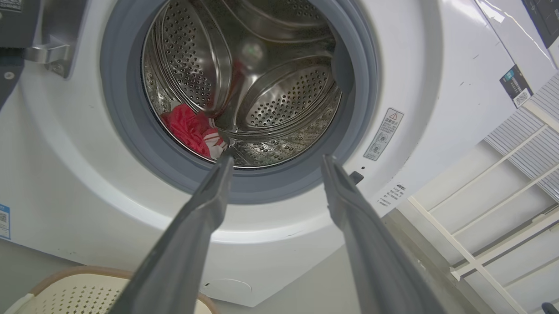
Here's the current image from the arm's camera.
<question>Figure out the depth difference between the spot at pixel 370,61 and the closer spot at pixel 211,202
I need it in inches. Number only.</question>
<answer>6.9</answer>
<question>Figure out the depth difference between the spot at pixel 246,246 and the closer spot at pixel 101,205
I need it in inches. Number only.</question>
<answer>3.1</answer>
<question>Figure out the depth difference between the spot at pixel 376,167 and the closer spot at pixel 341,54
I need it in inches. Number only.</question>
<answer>2.7</answer>
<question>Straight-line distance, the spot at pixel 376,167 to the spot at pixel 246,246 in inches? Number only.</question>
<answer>10.7</answer>
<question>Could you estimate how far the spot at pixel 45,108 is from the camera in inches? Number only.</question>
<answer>10.3</answer>
